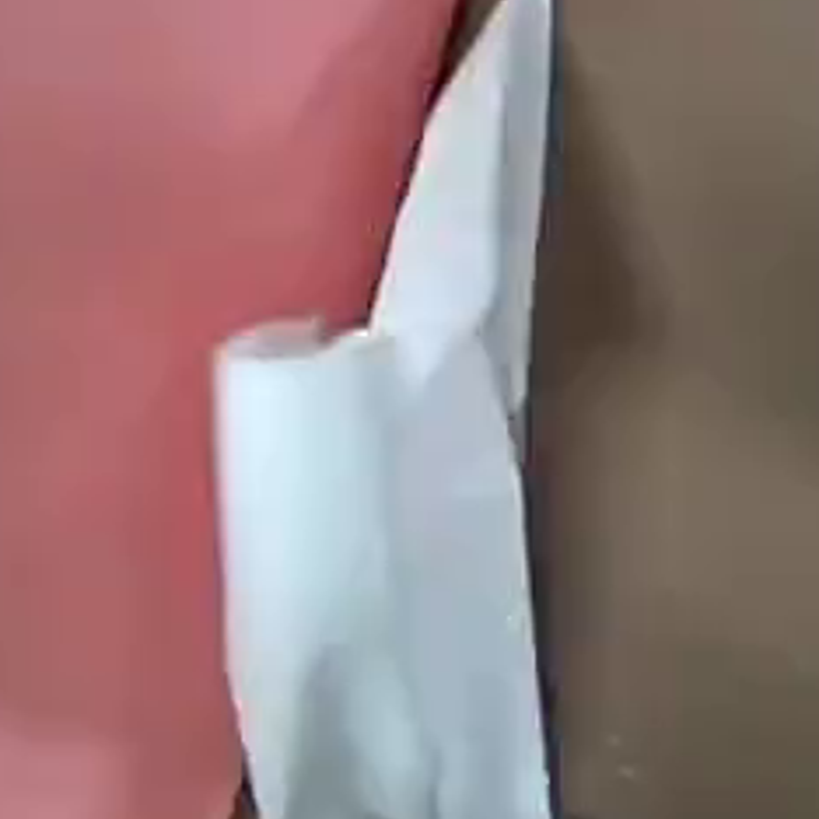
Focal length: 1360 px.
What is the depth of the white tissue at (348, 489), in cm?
16.3
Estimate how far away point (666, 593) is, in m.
0.168
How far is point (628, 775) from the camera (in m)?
0.177
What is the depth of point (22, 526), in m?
0.158
